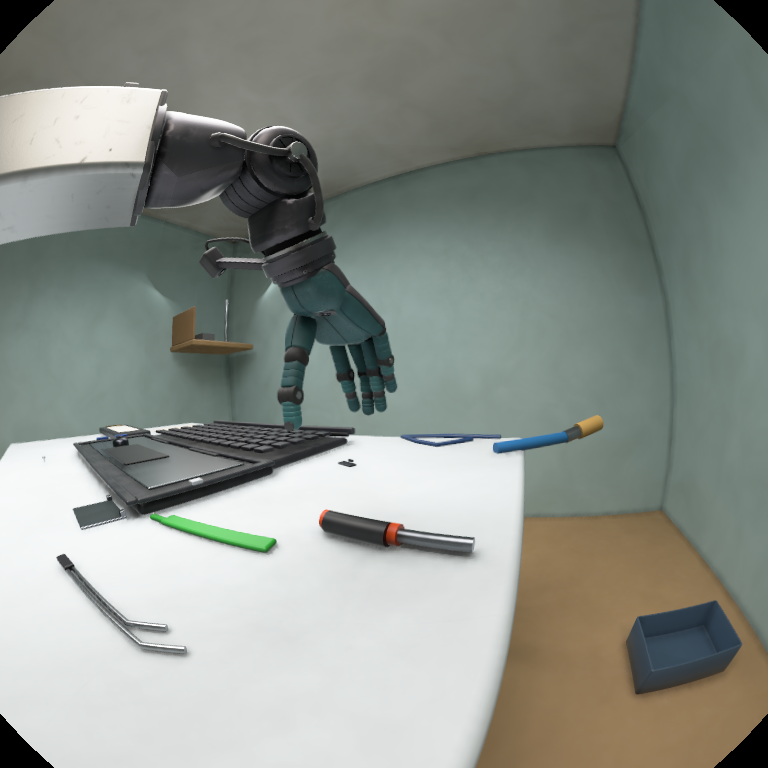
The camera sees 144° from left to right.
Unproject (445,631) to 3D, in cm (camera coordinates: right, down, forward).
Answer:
(4.3, 17.4, 16.2)

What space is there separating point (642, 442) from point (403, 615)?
2.01 metres

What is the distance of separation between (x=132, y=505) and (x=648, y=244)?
2564 mm

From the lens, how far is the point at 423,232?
1989 millimetres

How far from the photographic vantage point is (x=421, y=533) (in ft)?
0.94

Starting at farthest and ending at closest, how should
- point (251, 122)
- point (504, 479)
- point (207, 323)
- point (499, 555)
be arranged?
point (207, 323) > point (251, 122) > point (504, 479) > point (499, 555)

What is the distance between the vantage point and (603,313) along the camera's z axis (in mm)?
1498

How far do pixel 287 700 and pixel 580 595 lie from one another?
4.506 feet

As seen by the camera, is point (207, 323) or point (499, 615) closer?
point (499, 615)

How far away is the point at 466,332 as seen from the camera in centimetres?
189.3

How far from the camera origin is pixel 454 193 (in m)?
1.87

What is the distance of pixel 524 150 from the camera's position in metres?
1.61

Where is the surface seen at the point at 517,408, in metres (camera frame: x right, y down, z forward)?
(0.828, 0.152, 1.765)

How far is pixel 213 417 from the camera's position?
8.950ft

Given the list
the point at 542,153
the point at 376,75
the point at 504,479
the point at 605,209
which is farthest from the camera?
the point at 542,153

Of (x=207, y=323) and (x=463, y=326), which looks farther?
(x=207, y=323)

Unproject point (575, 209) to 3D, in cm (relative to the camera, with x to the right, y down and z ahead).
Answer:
(127.0, -115.7, 151.2)

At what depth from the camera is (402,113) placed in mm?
1367

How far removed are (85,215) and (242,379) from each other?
3000 millimetres

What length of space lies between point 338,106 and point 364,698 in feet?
7.19

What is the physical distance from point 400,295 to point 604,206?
1.61 meters

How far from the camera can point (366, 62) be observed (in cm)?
94.5

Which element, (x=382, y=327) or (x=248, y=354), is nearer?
(x=382, y=327)
